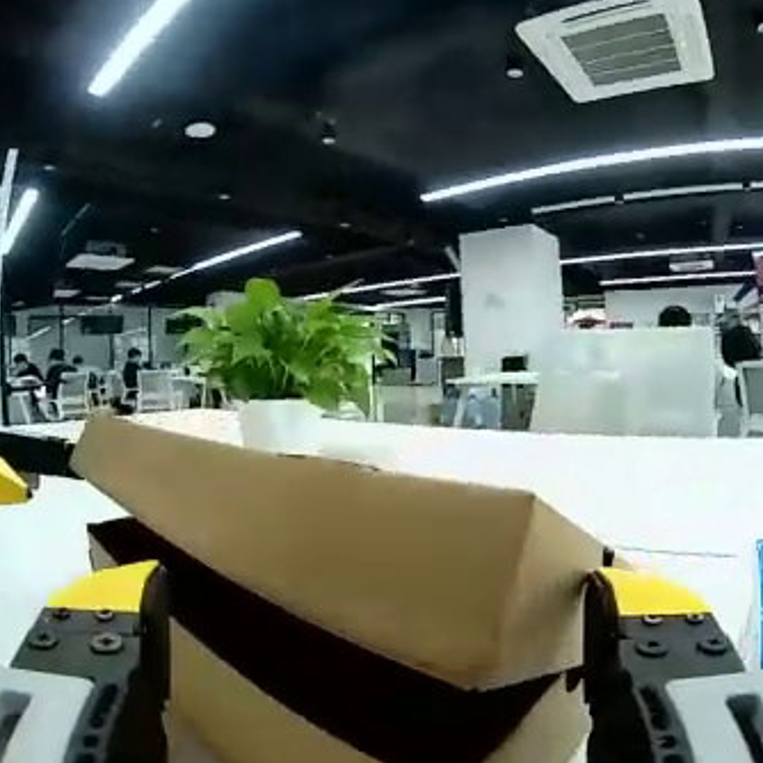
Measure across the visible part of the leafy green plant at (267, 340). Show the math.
Physical size ≈ 36.7 cm
Edge pixels: (189, 332), (387, 353)
Size in pixels = √((387 − 189)² + (353 − 332)²) = 199 px
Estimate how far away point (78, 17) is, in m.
1.680
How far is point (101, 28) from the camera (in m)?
1.819
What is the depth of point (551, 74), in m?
2.215
